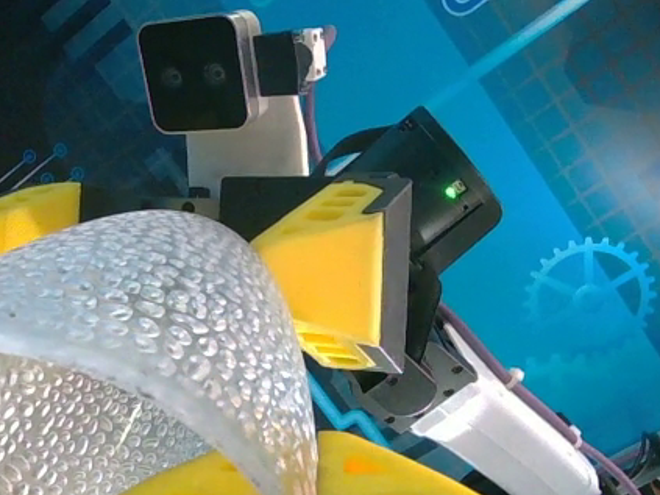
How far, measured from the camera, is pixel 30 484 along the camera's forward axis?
10.7 cm

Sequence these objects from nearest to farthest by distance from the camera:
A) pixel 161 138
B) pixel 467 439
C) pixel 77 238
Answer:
pixel 77 238 → pixel 467 439 → pixel 161 138

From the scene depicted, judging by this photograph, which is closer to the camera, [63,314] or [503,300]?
[63,314]

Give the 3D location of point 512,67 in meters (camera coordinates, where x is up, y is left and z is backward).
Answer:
(0.206, -0.209, -0.707)

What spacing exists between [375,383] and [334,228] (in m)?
0.19

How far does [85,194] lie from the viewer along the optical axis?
0.731 ft

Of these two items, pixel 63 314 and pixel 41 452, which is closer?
pixel 63 314

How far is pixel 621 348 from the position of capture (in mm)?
777

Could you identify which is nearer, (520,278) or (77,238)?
(77,238)

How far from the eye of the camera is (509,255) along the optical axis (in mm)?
758

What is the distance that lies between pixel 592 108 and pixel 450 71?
0.17 metres

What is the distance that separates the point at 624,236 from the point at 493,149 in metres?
0.19

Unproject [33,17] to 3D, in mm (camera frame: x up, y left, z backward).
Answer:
(284, 367, -725)

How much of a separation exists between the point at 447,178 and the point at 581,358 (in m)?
0.59

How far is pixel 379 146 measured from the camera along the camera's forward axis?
29.6cm

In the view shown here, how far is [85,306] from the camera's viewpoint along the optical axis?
0.07 m

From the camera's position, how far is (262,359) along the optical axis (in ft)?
0.27

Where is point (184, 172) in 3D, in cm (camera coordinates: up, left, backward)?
(9.5, 18.4, -75.8)

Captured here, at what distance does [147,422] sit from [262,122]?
0.14 m

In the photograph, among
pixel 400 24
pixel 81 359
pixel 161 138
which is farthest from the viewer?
pixel 161 138

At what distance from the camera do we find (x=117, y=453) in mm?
117

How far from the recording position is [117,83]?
737 millimetres
